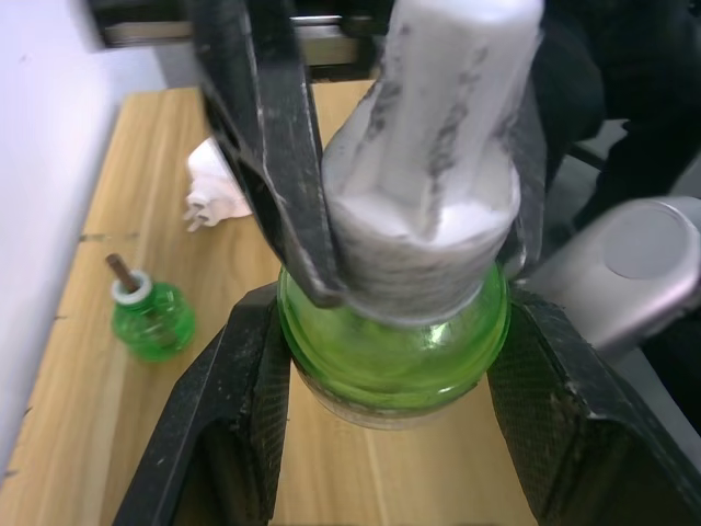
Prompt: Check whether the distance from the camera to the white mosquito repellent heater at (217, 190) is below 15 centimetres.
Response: no

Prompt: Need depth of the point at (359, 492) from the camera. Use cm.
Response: The camera is 22.0 centimetres from the point at (359, 492).

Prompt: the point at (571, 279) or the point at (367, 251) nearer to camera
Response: Going with the point at (367, 251).

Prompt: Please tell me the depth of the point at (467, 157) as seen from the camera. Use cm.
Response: About 4.9 centimetres.

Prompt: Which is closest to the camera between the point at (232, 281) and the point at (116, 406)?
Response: The point at (116, 406) is nearer.

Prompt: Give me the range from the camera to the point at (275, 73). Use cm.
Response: 6.1 centimetres or so.

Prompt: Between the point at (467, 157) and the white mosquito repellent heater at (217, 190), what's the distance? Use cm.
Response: About 29.5 centimetres.

